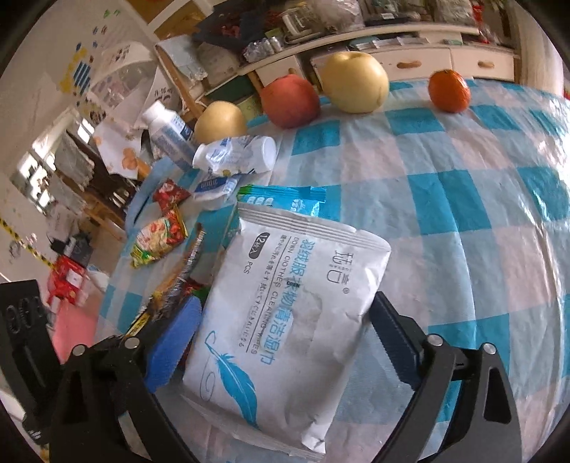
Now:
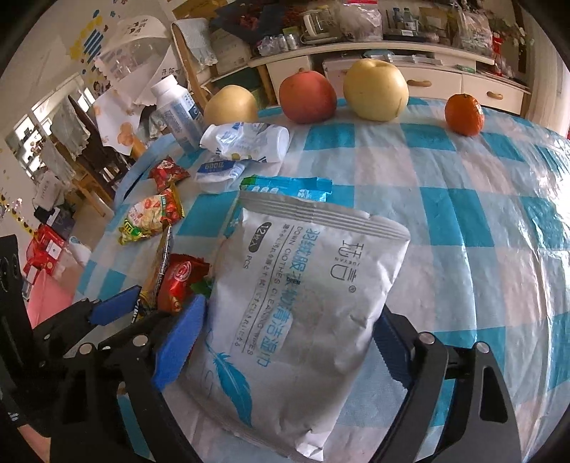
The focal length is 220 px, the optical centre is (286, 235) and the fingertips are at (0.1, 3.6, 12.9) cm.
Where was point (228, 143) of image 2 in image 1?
[218, 161]
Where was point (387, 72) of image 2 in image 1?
[362, 62]
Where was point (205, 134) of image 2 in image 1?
[196, 155]
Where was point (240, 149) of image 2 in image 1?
[230, 164]
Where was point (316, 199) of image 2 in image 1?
[310, 209]
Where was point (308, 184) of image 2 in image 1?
[301, 192]
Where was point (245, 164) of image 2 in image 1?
[237, 178]
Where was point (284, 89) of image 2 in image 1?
[265, 97]
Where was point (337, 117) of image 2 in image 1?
[322, 116]
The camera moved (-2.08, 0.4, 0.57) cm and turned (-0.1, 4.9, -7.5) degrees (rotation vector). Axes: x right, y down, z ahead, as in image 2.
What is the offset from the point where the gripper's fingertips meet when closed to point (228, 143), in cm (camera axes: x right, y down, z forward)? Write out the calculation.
Match in image 1: (218, 161)
Lens distortion: small
With the camera's turn undone = (218, 161) rotated by (0.1, -4.9, 7.5) degrees = (208, 149)
Disparity in x = 208 - 228 = -20 px
Pixels from centre = 208 - 286 = -78 px
Depth = (focal length * move right - pixels from centre * move ahead) / disparity = (220 * (-2.08) - (-78) * 0.57) / (-20) = (-457.6 - (-44.46)) / (-20) = -413.14 / (-20) = 20.7 cm
Right of the camera: about -6.0 cm
Down from the camera: about -9.5 cm
Offset = (right, down, depth) - fingertips = (-6.0, -9.5, 20.7) - (0.1, 3.6, 12.9) = (-6.1, -13.1, 7.8) cm
Between the fingers? no
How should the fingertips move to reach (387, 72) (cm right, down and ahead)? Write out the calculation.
Match in image 1: (362, 62)
Lens distortion: too large to triangulate
Estimated depth: about 16.9 cm
Right of the camera: about 10.9 cm
Down from the camera: about -17.6 cm
Offset = (right, down, depth) - fingertips = (10.9, -17.6, 16.9) - (0.1, 3.6, 12.9) = (10.8, -21.2, 4.0) cm
Between the fingers? no
